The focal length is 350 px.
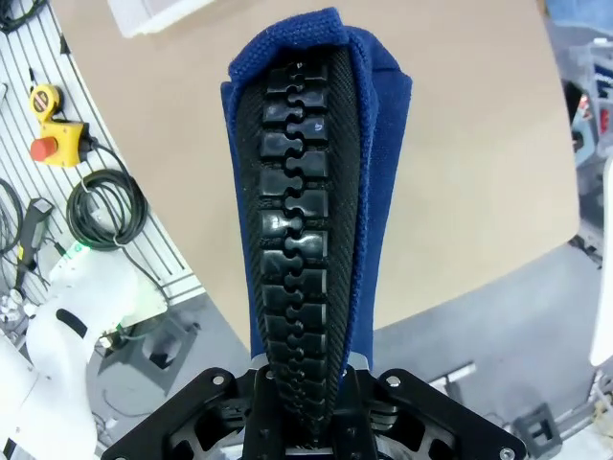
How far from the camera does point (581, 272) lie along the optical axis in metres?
1.62

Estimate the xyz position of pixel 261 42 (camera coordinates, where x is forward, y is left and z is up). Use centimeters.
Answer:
(6.5, 0.9, 4.1)

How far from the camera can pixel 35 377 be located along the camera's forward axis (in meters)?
0.33

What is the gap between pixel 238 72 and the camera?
6.9 centimetres

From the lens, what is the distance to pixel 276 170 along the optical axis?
0.218 ft

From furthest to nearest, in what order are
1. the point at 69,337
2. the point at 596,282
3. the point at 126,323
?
1. the point at 596,282
2. the point at 126,323
3. the point at 69,337

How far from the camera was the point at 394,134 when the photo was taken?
0.381 feet

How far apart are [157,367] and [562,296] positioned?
2229mm

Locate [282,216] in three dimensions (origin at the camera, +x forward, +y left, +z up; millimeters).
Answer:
(68, 5, 4)

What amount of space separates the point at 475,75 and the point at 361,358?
0.40m

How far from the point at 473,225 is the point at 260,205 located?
0.46m

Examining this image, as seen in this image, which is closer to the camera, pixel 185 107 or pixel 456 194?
pixel 185 107

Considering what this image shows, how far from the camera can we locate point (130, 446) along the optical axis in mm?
71

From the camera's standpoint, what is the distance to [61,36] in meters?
0.42

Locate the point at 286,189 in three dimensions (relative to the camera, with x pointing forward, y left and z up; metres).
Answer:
(0.067, 0.004, 0.009)

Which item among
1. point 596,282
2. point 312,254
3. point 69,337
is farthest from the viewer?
point 596,282

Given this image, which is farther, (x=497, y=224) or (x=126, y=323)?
(x=126, y=323)

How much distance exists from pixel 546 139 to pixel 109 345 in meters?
0.86

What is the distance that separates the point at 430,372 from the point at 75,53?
2.12 meters

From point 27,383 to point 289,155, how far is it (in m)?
0.48

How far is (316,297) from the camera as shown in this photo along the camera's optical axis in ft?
0.24

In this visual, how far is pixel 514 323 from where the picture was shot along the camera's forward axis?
1.75m

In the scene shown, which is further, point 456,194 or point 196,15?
point 456,194
